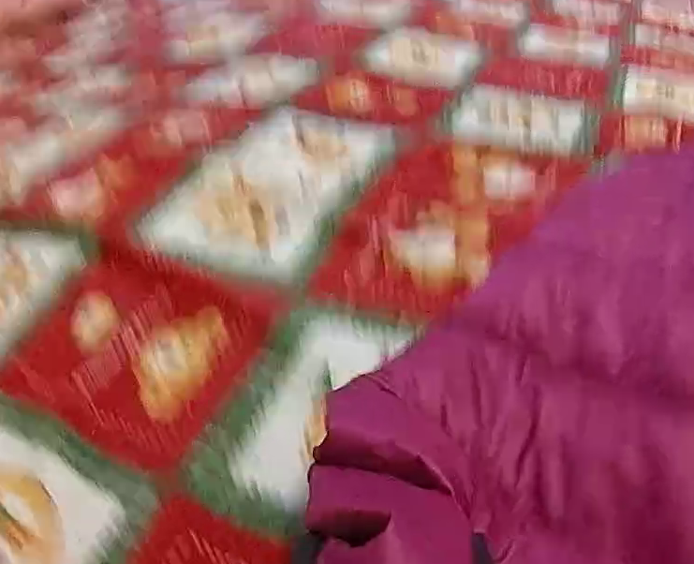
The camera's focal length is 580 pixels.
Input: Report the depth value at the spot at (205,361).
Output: 19.8 cm
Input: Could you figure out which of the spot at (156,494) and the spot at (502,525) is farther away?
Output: the spot at (156,494)
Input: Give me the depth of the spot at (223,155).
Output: 31.5 cm
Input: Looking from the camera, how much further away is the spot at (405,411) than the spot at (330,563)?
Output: 4.3 cm
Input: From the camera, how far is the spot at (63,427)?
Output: 17.5 cm
